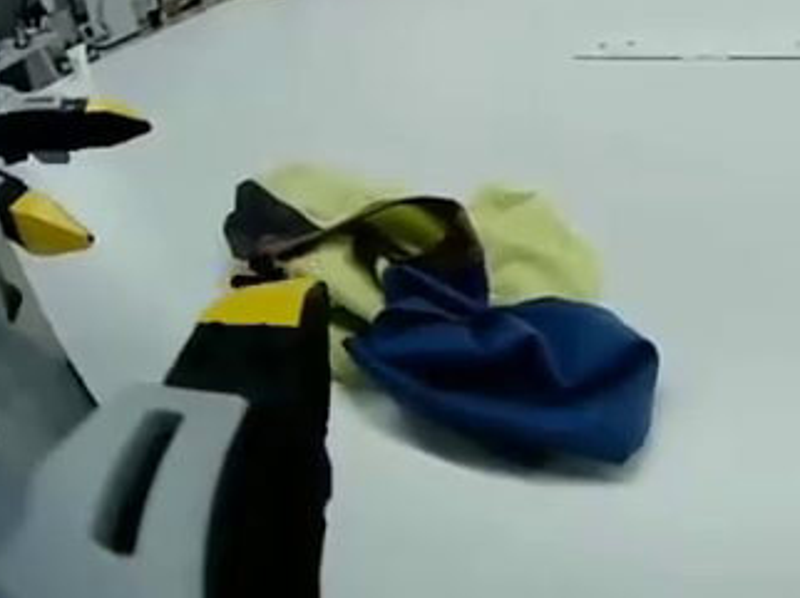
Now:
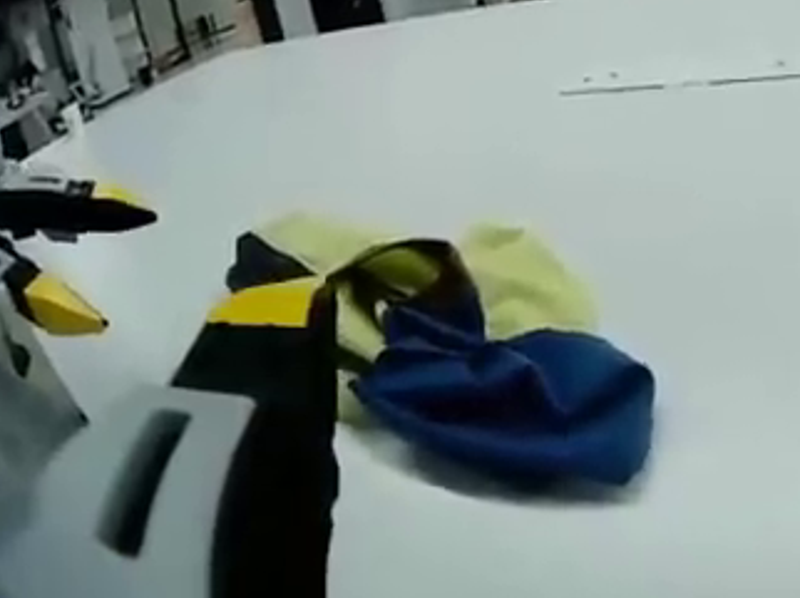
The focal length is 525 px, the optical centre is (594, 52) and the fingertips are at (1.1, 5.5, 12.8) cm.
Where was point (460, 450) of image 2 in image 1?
[459, 420]
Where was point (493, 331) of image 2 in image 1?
[497, 296]
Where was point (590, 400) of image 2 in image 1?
[593, 375]
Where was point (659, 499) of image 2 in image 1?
[661, 478]
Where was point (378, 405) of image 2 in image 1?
[375, 369]
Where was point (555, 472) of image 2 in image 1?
[554, 447]
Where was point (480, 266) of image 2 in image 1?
[487, 228]
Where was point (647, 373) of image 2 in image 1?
[652, 350]
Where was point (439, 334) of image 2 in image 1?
[442, 296]
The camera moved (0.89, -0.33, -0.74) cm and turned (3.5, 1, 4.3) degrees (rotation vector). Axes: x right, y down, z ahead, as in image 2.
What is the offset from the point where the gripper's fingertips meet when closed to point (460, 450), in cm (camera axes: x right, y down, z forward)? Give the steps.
Same point in image 1: (459, 420)
Lens distortion: too large to triangulate
Estimated depth ~ 16.6 cm
Right of the camera ~ -5.5 cm
Down from the camera ~ 16.5 cm
Offset = (right, down, depth) - fingertips = (-5.5, 16.5, 16.6) - (1.1, 5.5, 12.8) = (-6.6, 11.0, 3.8) cm
Between the fingers? no
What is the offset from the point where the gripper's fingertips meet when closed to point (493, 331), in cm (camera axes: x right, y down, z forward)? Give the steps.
Same point in image 1: (497, 296)
Lens distortion: too large to triangulate
Estimated depth ~ 25.2 cm
Right of the camera ~ -5.5 cm
Down from the camera ~ 15.1 cm
Offset = (right, down, depth) - fingertips = (-5.5, 15.1, 25.2) - (1.1, 5.5, 12.8) = (-6.6, 9.6, 12.4) cm
Between the fingers? no
